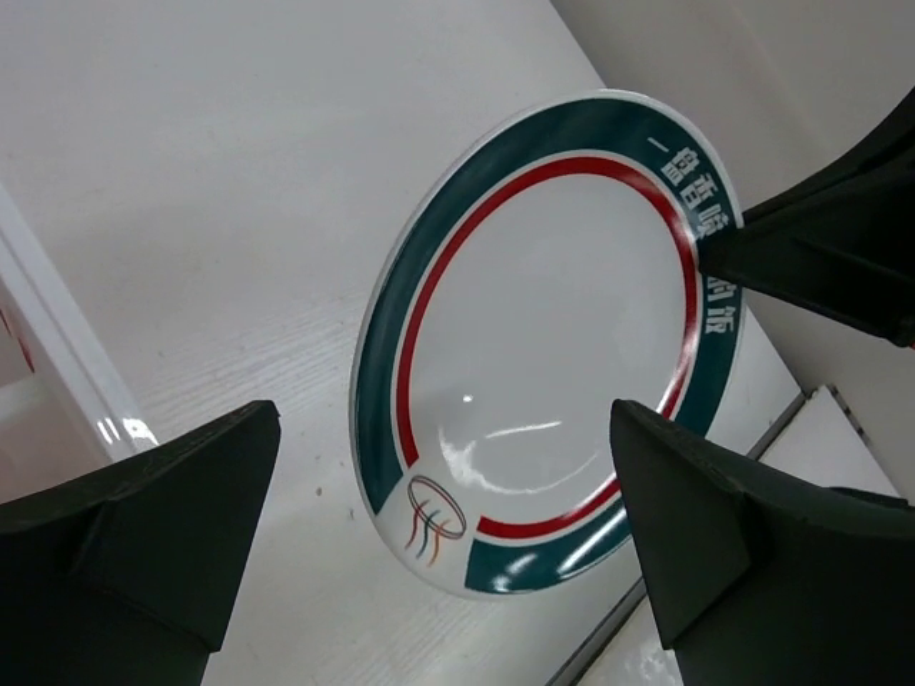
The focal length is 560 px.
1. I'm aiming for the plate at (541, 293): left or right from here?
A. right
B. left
A
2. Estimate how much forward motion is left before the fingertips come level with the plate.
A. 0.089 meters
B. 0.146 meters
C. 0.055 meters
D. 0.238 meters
C
